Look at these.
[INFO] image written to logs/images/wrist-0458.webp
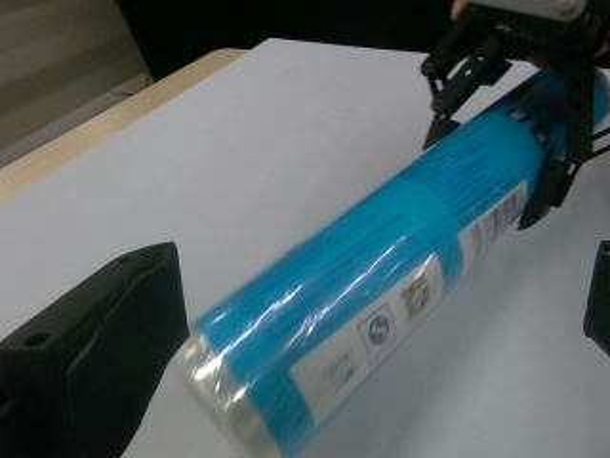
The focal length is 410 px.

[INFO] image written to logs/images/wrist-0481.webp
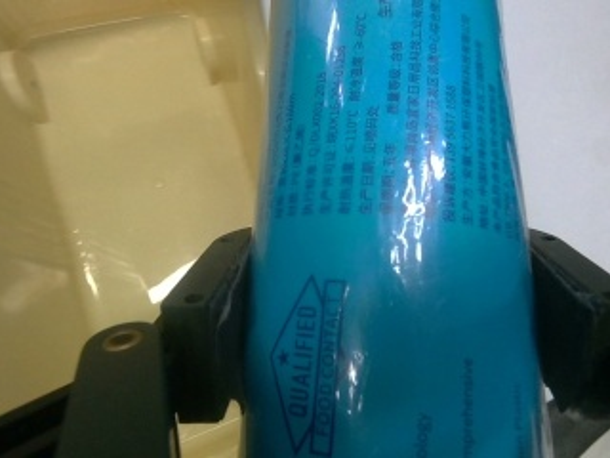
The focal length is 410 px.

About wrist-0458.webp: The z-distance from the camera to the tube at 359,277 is 5.9 inches.
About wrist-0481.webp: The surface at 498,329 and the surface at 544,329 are 0.7 inches apart.
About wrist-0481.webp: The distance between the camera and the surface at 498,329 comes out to 2.6 inches.
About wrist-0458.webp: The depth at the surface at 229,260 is 11.1 inches.
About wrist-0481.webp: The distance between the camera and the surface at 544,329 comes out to 3.0 inches.
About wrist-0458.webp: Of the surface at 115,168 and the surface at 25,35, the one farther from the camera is the surface at 25,35.
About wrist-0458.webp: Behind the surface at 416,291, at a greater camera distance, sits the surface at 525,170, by 1.4 inches.
